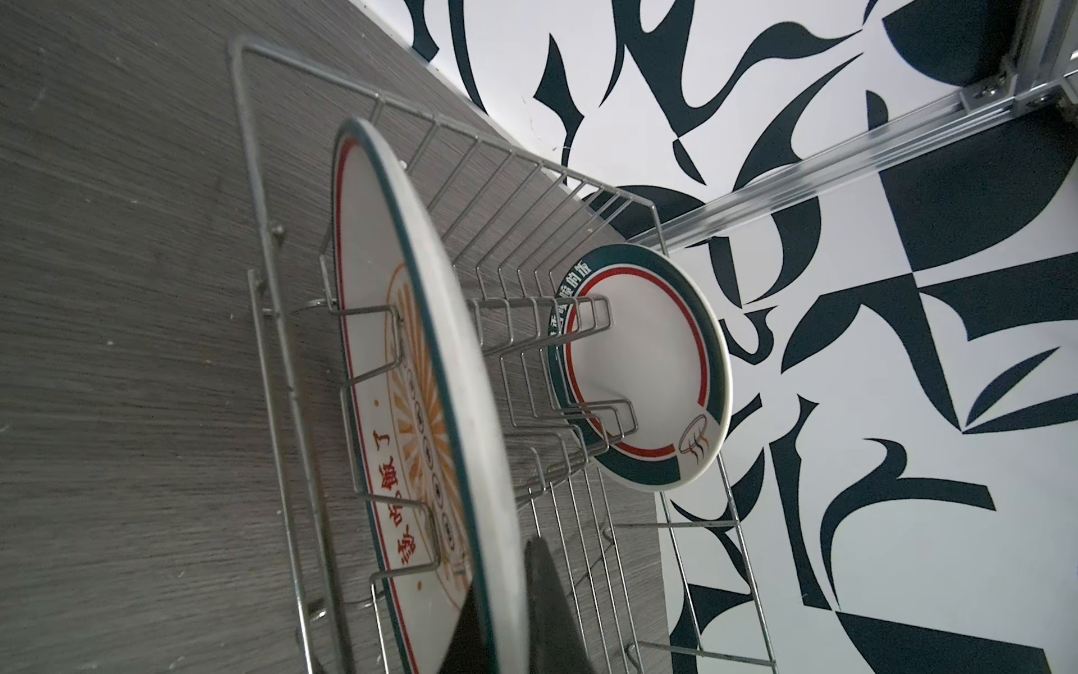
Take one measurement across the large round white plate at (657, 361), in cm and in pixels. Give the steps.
Actual span ≈ 17.4 cm
Opposite edges: (575, 264), (708, 465)
Apparent span = √((708 - 575)² + (465 - 264)²) = 241 px
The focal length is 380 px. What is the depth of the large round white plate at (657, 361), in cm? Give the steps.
Depth = focal length × actual span / apparent span = 380 × 17.4 / 241 = 27.4 cm
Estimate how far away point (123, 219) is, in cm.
17.1
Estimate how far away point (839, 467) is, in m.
0.421
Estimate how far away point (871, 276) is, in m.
0.438
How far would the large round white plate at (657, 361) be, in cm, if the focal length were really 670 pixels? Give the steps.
Depth = focal length × actual span / apparent span = 670 × 17.4 / 241 = 48.4 cm
